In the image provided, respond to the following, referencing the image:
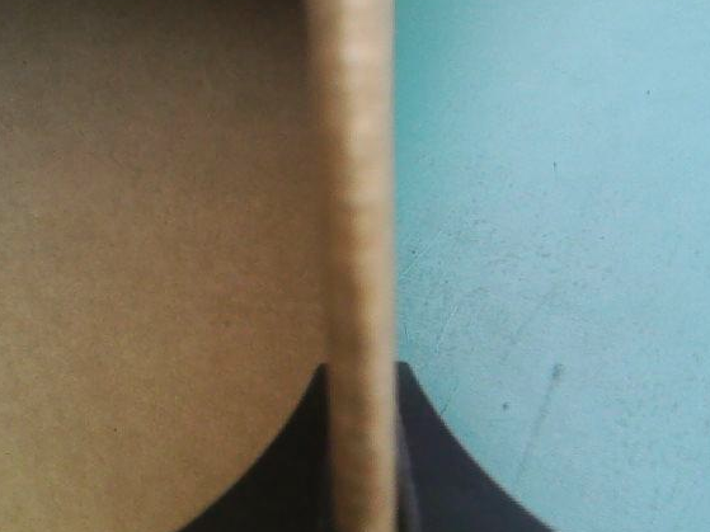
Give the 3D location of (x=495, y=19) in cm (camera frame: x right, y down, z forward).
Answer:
(11.1, -19.5, 49.1)

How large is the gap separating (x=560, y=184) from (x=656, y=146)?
0.231ft

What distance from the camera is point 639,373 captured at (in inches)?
15.06

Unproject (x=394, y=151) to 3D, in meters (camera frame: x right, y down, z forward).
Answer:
(0.029, -0.084, 0.460)

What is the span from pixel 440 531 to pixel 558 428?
335 millimetres

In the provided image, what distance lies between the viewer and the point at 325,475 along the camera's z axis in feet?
0.269

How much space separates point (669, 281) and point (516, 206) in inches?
4.18

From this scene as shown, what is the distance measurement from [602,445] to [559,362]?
0.052 m

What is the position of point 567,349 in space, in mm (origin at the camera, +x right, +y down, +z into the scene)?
(132, 52, 393)

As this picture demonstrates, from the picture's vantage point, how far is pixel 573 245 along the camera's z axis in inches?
16.39

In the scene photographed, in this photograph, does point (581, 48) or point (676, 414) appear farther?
point (581, 48)

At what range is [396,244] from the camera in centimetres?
43.5

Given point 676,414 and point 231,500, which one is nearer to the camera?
point 231,500

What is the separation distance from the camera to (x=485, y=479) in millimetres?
81

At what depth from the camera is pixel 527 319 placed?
403mm

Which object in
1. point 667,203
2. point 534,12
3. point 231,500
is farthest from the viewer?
point 534,12

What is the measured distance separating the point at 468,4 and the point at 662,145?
0.617 feet

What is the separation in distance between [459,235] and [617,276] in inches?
4.09

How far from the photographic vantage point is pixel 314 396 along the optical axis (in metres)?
0.103

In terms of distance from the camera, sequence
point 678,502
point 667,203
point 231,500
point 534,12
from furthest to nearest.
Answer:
point 534,12, point 667,203, point 678,502, point 231,500

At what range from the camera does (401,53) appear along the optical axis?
0.492m

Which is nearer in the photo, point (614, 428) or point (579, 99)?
point (614, 428)

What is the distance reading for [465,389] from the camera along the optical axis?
1.291ft
